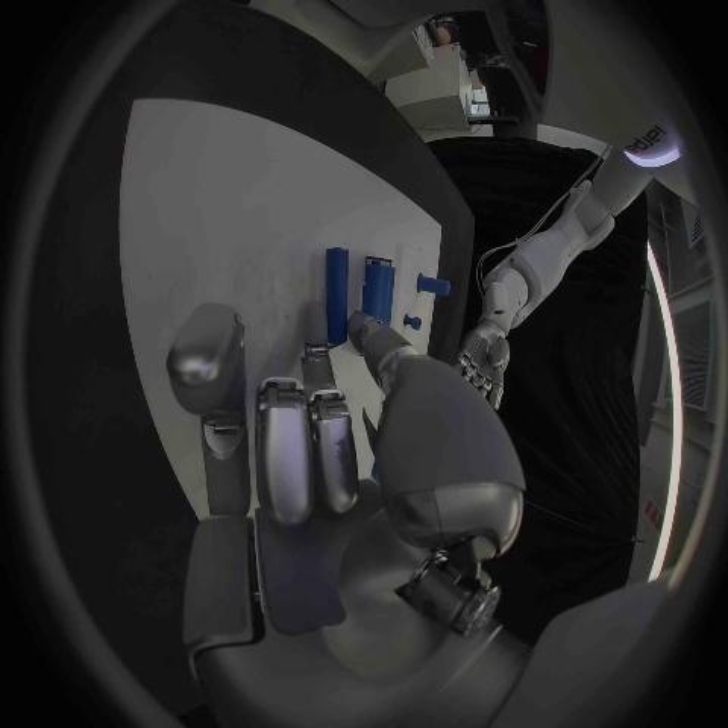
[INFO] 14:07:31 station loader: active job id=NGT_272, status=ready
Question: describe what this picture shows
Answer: A fisheye wrist view of a grey robot hand over a white surface with several blue parts, with another robot arm and hand off to the right.

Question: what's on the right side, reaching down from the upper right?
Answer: a robot arm with a hand

Question: depth from camera for the point at <378, 288>
Answer: The camera is separated from the point at <378, 288> by 0.155 m.

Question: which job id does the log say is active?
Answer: The active job id is NGT_272.

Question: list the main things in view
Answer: robot hands, robot arm, blue parts, white tabletop, black cloth, light strip

